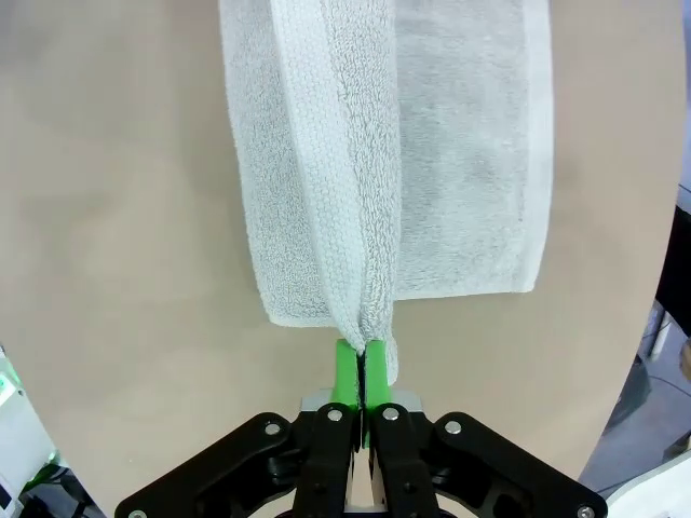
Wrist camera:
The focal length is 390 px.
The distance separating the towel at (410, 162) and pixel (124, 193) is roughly 17.9 cm.
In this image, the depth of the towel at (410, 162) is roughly 22.1 cm.
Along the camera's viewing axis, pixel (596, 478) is 189.0 cm out.
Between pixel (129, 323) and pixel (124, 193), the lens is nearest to pixel (124, 193).
